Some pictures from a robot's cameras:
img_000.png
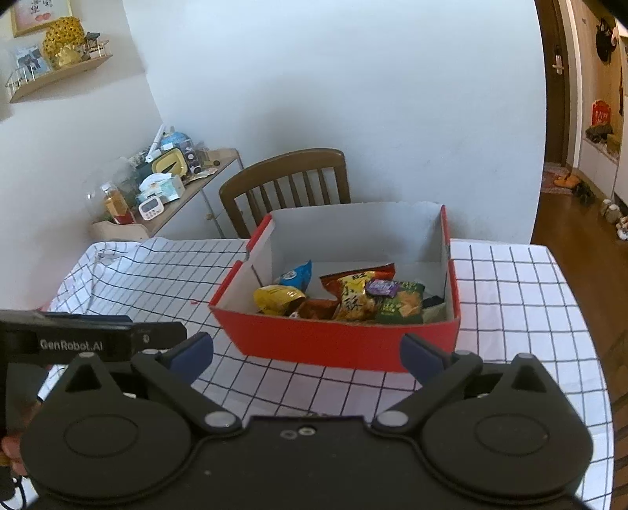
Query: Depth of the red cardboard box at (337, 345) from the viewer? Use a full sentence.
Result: The red cardboard box at (337, 345) lies at roughly 30.6 centimetres from the camera.
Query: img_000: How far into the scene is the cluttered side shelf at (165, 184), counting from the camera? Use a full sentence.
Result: From where the picture was taken, the cluttered side shelf at (165, 184) is about 88.8 centimetres away.
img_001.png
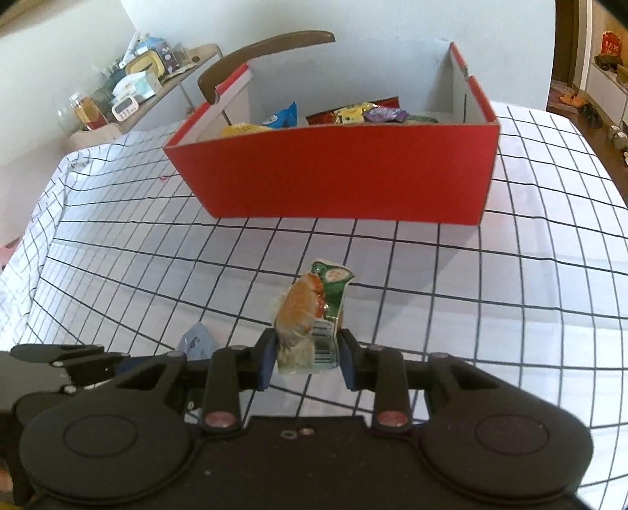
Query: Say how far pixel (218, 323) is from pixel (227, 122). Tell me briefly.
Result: Going straight from pixel (218, 323) to pixel (227, 122) covers 23.8 centimetres.
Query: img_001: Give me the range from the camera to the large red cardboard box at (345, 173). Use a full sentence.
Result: In camera coordinates, the large red cardboard box at (345, 173) has a depth of 21.6 centimetres.
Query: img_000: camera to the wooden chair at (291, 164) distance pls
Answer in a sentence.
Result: The distance from the camera to the wooden chair at (291, 164) comes out to 98.1 centimetres.
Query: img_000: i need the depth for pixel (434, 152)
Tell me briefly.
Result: The camera sees pixel (434, 152) at a depth of 97.9 centimetres.
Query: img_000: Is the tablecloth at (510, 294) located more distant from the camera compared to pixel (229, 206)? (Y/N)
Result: N.
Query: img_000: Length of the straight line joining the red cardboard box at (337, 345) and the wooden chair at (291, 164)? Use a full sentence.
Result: In the real scene, the red cardboard box at (337, 345) and the wooden chair at (291, 164) are separated by 81.1 centimetres, point to point.
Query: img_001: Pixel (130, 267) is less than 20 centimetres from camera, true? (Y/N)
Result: N.
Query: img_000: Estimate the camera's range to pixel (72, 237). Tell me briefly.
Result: Pixel (72, 237) appears at a camera distance of 77.4 centimetres.
